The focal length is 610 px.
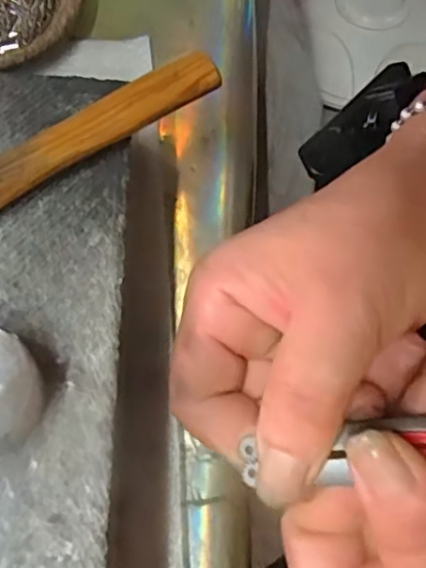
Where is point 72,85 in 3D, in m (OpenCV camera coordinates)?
(-0.056, -0.079, 0.230)

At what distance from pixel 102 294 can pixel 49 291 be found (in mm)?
18

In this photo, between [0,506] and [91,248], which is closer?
[0,506]

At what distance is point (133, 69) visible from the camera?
0.30m

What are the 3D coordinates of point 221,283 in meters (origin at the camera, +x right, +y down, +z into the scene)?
(0.003, -0.001, 0.193)

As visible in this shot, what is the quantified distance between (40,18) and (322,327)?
229 mm

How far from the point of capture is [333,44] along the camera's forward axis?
918 millimetres

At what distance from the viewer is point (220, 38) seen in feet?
1.02

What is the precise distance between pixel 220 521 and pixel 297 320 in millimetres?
103

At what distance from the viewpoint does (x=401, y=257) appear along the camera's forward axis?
17.5cm

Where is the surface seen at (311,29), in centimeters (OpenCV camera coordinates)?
(16.2, -41.5, 94.0)

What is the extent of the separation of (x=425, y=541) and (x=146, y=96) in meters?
0.16

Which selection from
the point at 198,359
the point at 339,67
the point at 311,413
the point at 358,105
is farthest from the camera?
the point at 339,67

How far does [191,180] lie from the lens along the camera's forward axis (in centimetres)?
28.5

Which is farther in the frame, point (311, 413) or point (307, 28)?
point (307, 28)

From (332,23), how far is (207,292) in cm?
86.6

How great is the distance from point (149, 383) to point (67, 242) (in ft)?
0.24

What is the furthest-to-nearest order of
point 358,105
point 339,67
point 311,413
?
point 339,67 → point 358,105 → point 311,413

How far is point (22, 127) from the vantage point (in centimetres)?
22.1

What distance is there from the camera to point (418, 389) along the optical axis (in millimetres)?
184

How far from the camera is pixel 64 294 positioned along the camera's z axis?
203 mm

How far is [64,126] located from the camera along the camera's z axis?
20.9 cm
